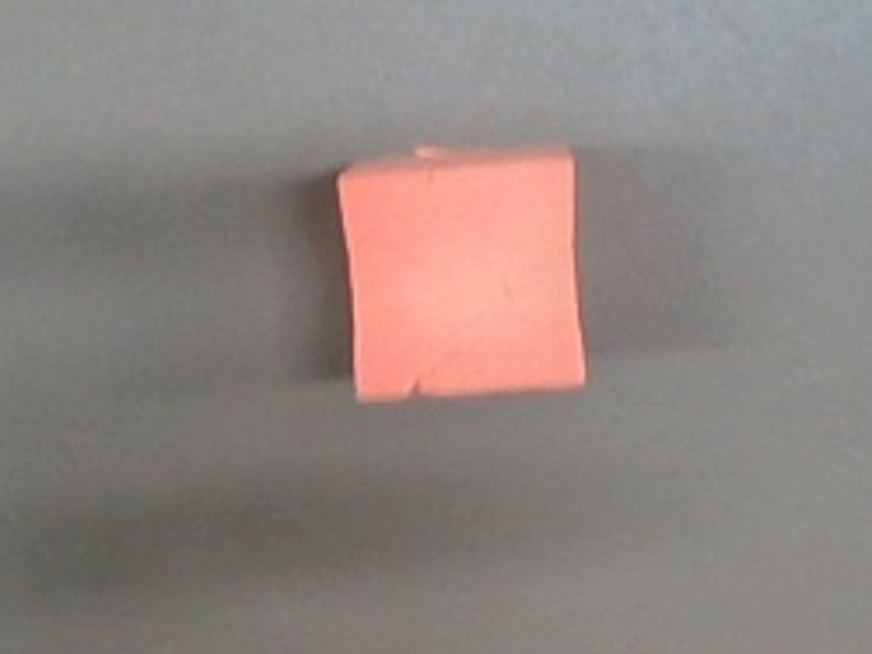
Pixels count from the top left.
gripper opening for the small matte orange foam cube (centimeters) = 6.0
